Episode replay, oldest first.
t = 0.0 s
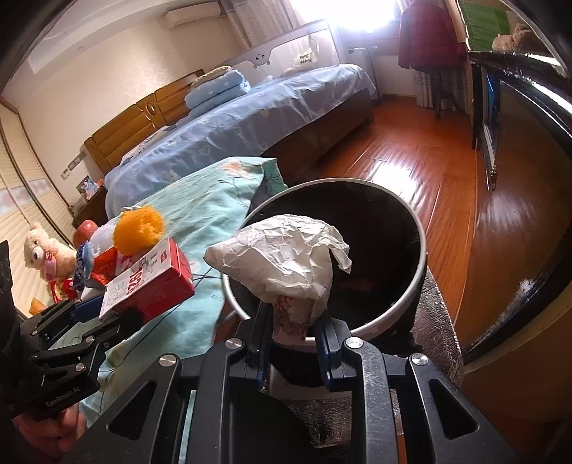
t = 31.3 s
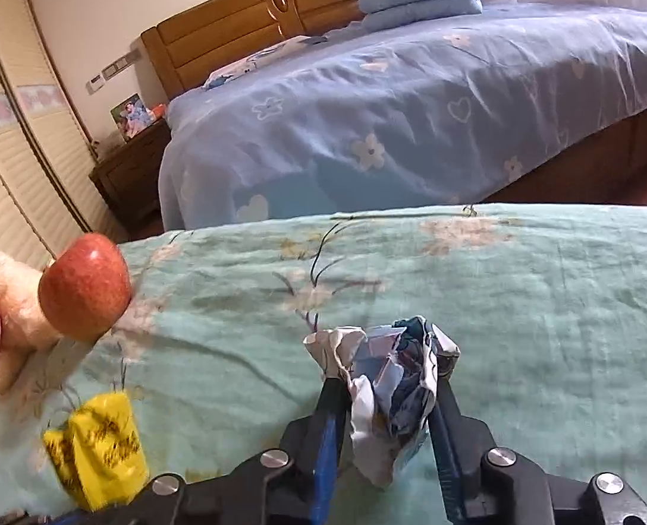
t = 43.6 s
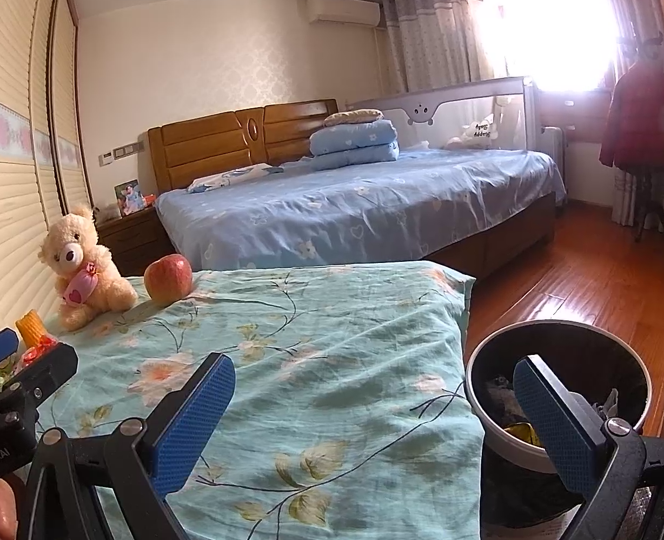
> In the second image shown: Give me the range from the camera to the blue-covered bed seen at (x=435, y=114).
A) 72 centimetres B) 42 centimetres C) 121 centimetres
B
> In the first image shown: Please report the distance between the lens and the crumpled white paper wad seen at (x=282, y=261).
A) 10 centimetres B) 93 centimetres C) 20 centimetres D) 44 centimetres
A
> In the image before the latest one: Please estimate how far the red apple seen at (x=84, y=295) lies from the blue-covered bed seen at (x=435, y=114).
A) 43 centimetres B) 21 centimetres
A
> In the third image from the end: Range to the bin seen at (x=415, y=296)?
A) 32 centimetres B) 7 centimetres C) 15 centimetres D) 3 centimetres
C
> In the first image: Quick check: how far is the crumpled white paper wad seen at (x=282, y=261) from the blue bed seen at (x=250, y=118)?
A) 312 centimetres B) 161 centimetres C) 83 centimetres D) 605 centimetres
C
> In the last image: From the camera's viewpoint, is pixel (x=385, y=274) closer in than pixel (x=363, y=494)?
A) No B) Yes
A
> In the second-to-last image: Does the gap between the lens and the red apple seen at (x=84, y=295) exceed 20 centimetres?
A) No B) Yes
B
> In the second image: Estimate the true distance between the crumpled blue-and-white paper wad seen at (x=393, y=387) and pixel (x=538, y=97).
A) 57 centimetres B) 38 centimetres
A
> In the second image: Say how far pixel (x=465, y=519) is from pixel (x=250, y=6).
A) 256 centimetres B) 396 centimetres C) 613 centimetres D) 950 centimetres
A
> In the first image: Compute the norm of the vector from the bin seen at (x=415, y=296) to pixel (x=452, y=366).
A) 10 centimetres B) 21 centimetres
B
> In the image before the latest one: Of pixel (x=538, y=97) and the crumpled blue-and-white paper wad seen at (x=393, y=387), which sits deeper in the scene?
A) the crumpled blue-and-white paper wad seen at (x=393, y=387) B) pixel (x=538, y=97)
B
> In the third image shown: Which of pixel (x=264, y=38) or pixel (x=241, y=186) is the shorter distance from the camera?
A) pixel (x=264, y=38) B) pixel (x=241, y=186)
B
